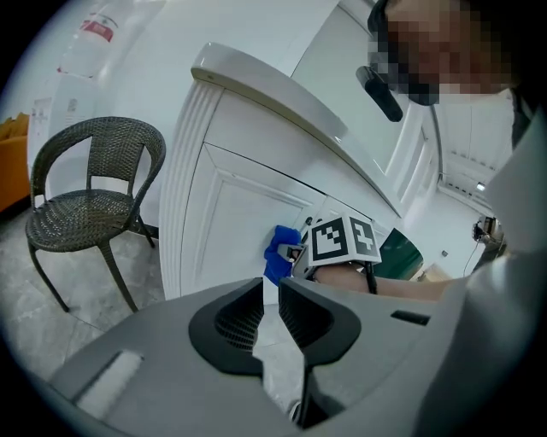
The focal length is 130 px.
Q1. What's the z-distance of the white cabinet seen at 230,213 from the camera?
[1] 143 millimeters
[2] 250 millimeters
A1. [2]

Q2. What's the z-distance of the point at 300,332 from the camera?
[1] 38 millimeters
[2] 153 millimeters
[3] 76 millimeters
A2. [3]

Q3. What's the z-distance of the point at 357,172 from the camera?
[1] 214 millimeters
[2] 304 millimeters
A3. [2]

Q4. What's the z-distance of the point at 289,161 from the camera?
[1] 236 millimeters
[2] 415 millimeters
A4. [1]

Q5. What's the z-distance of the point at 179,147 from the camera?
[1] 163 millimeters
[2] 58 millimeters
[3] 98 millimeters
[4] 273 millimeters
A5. [1]

